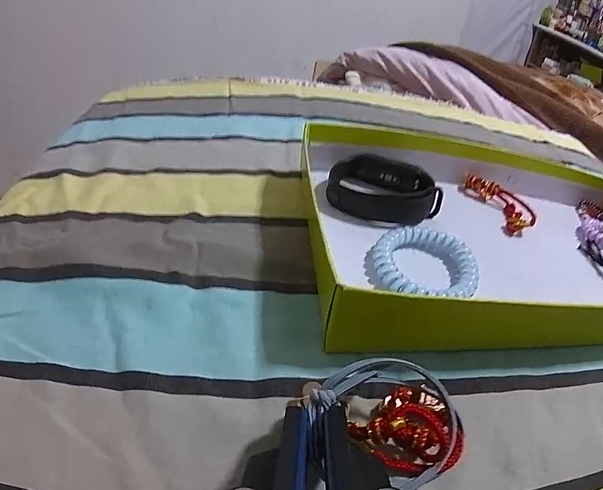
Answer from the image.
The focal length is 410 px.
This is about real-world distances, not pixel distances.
What is the distance between the spot at [263, 84] and the spot at [246, 171], measured point to point?
approx 19.1 cm
is the spot at [142, 283] more distant from the lens than the spot at [242, 59]
no
Does the spot at [152, 246] sit beyond the 30 cm mark from the camera?
no
Check whether the distance from the camera to the spot at [246, 171] exceeds 17 cm.
yes
